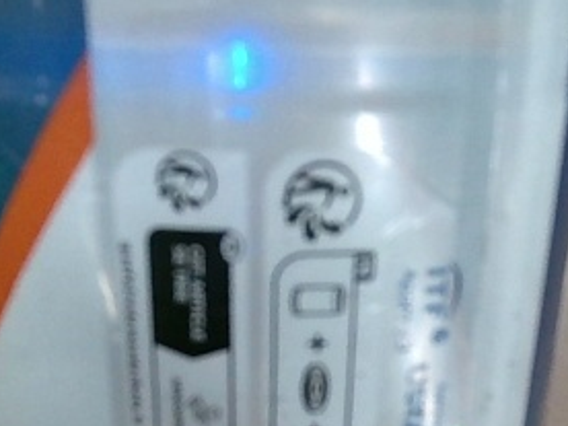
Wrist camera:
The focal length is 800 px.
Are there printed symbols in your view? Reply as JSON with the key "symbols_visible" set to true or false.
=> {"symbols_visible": true}
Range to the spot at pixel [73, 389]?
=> 7.3 centimeters
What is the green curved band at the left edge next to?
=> The curved band at the left is orange, not green, and it lies between a blue area and a white one.
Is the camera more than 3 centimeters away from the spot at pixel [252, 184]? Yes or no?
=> yes
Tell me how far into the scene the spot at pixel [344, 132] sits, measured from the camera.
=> 6.9 centimeters
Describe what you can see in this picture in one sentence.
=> I see a blurry close-up of a pale, shiny surface with sideways black printed symbols and labels, a bright blue glow near the top, and a curved orange band on the left.
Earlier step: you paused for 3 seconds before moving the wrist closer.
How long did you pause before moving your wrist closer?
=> 3 seconds
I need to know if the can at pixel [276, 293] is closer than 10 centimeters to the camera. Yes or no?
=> yes
